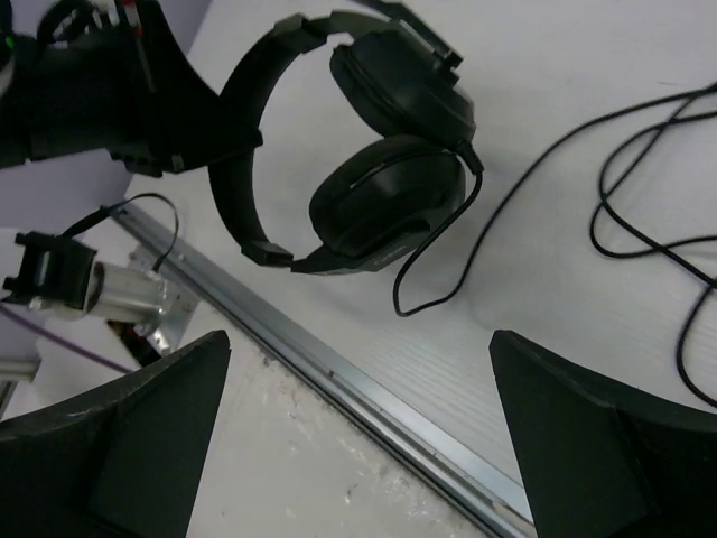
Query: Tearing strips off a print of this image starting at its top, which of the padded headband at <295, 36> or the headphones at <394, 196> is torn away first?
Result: the padded headband
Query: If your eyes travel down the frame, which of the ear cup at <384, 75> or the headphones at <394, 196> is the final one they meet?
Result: the headphones
